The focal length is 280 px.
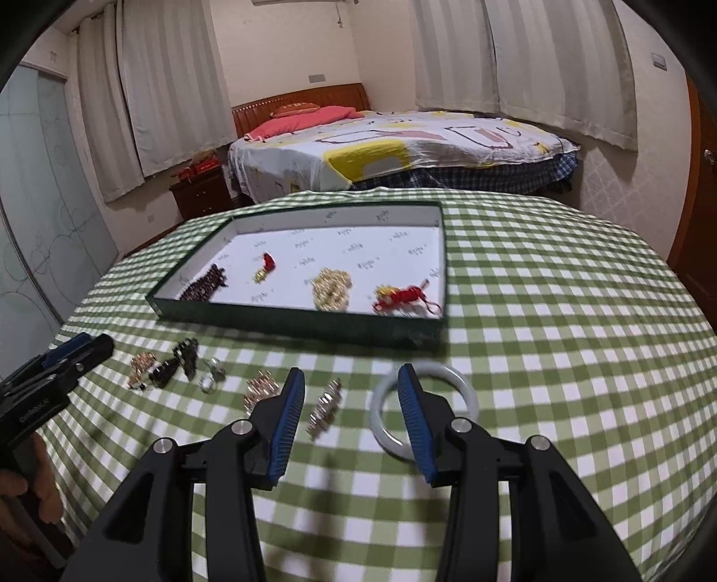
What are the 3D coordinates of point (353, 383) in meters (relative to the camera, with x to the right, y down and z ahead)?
(0.003, 0.052, 0.184)

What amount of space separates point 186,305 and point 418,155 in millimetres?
617

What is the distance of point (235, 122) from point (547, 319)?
8.561 ft

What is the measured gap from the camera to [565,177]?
90.7 cm

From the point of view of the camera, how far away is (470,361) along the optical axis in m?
0.18

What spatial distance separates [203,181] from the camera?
5.801 ft

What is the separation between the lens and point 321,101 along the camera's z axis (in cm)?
209.7

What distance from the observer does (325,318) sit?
19.6cm

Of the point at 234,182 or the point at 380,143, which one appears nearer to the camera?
the point at 380,143

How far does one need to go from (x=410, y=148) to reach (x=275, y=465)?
692mm

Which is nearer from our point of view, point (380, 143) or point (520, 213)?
point (520, 213)

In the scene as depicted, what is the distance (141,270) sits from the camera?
0.43m

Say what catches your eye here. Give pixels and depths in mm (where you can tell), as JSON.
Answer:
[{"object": "table", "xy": [559, 314], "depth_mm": 191}, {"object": "bangle", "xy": [465, 396]}, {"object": "tray", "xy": [314, 320], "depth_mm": 202}]

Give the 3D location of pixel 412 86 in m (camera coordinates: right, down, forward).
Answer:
(0.537, -1.858, 1.706)

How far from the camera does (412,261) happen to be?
0.28 metres

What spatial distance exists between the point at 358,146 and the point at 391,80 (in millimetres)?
2160

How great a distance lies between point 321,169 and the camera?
0.54m
